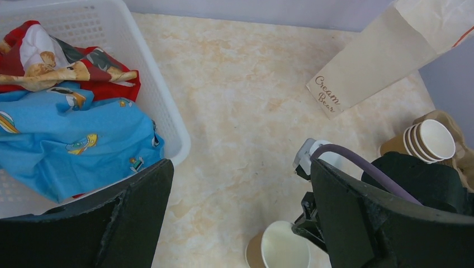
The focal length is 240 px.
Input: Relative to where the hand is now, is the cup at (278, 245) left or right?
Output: My answer: right.
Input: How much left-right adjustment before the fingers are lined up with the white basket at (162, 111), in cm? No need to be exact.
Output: Something like 14 cm to the left.
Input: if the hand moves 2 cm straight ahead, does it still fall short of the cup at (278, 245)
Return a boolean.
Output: True
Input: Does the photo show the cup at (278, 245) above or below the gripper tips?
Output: In the photo, the cup at (278, 245) is below the gripper tips.
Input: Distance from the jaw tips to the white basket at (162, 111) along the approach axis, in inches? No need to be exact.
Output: Around 9 in to go.
